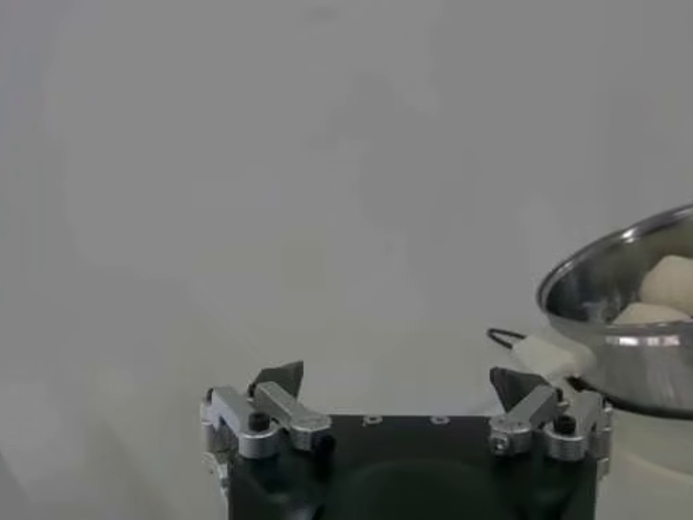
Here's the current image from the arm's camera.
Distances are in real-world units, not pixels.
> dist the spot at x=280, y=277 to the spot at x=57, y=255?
30.3 cm.
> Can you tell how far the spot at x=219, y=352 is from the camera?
66.9 cm.
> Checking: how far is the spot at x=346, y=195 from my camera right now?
64.5 cm.
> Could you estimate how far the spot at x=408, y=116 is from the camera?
63.4 cm.
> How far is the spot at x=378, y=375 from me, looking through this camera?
67.7 cm.
